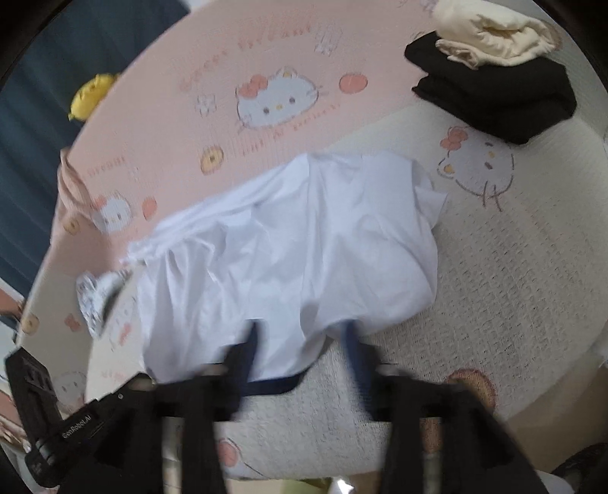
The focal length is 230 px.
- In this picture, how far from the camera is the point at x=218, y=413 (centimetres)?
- Roughly 6.5 centimetres from the viewpoint.
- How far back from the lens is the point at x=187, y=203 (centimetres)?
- Maybe 46.5 centimetres.
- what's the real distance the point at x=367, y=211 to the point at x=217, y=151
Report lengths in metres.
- I get 0.419 metres.
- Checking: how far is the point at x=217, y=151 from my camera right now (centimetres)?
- The depth is 44.7 centimetres.
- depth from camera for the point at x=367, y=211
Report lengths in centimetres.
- It's 17.1 centimetres away.
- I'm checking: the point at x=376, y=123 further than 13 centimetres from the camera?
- Yep.
